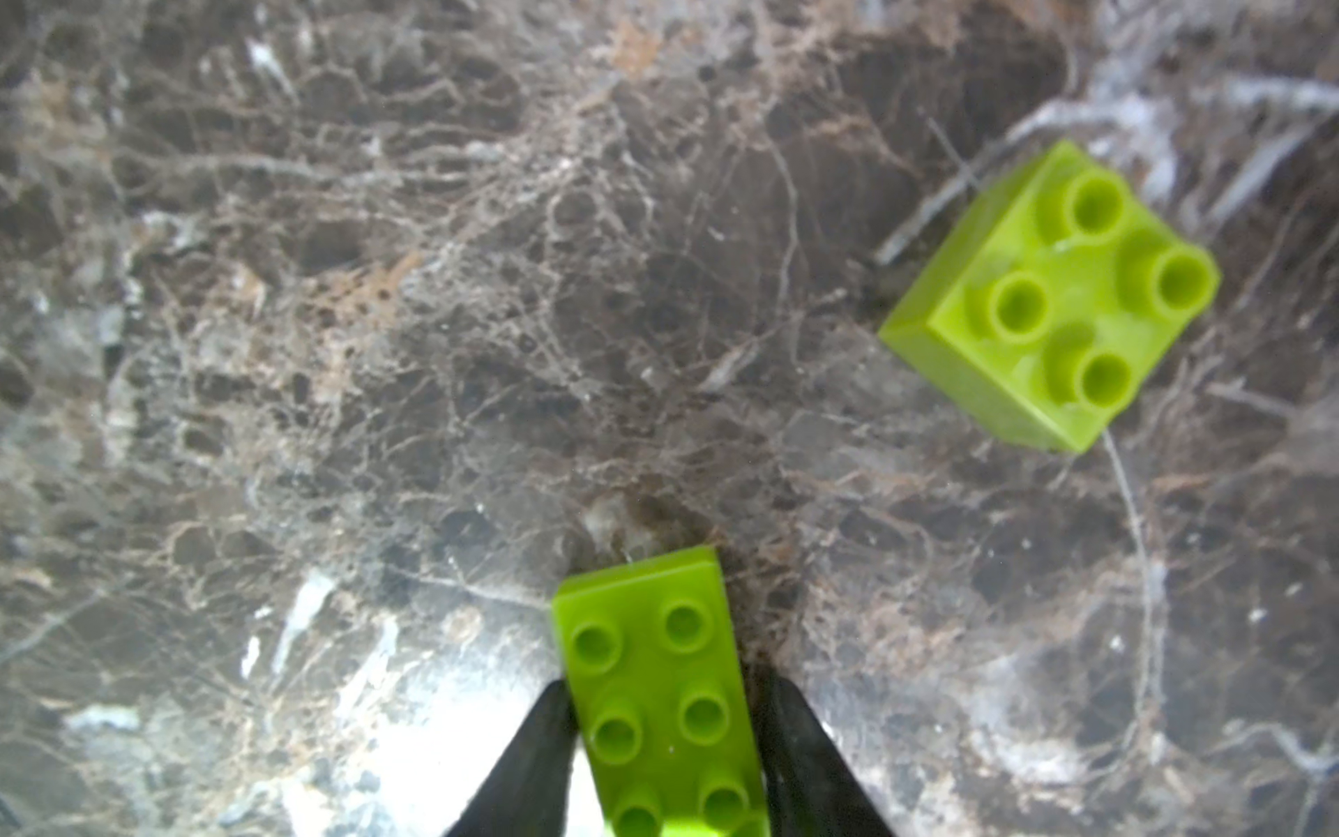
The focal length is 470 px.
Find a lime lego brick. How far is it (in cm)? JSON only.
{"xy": [639, 617], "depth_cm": 8.2}
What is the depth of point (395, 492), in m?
0.094
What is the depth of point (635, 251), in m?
0.090
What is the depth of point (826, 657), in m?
0.096
